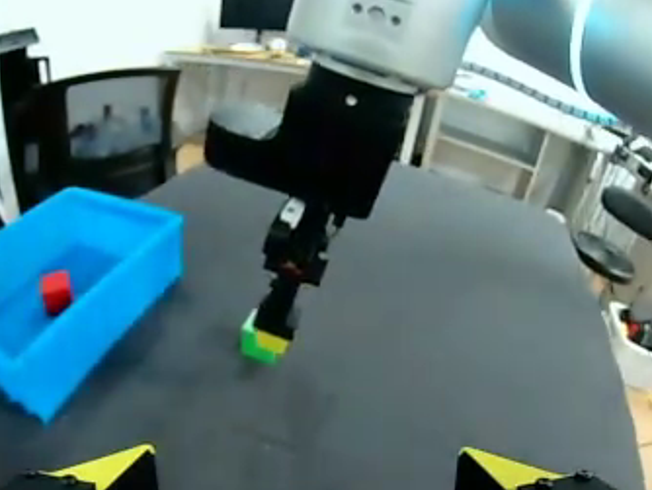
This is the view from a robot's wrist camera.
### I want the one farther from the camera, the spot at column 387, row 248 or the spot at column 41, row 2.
the spot at column 41, row 2

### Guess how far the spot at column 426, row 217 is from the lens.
0.647 m

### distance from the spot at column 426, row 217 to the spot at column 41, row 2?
2.043 m

